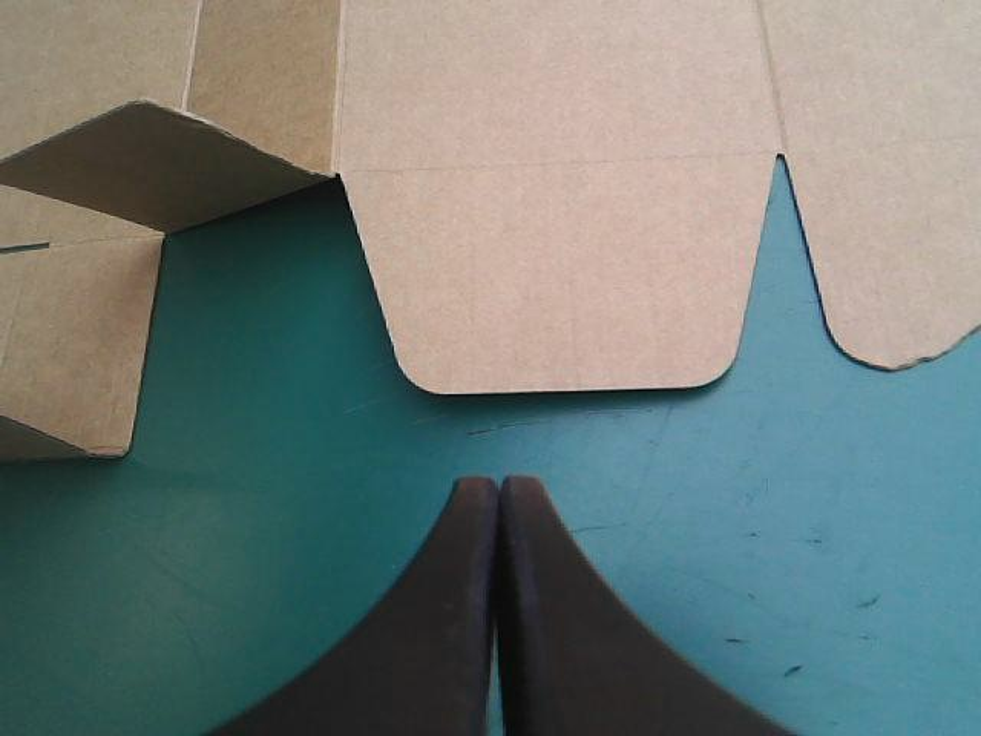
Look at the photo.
What two moves in the plane normal to the approach direction would put the TCP in line with the cut brown cardboard box @ (554, 164) in meters? Just the number. Positive means right and up. [0.026, 0.025]
Still short of the cut brown cardboard box @ (554, 164) after the jaws advance 0.1 meters straight ahead? (yes/no) yes
